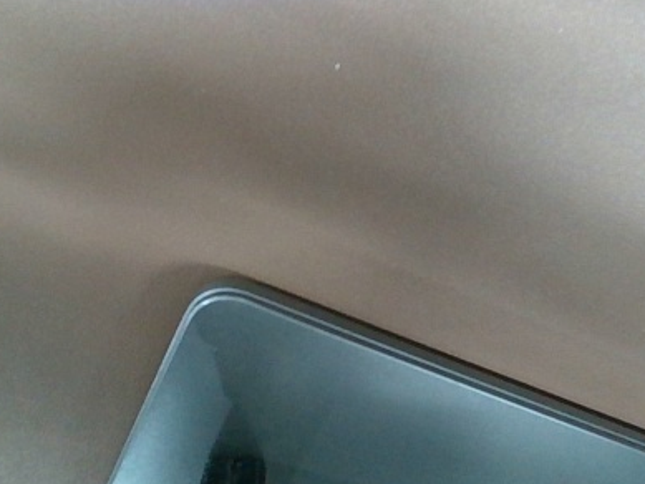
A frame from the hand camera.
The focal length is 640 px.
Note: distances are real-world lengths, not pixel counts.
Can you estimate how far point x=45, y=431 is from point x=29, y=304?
Around 3.8 centimetres.
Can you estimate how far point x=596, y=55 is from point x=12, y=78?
Around 11.3 centimetres.
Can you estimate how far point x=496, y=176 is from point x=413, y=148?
Around 1.9 centimetres.
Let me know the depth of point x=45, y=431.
Around 15.6 centimetres.
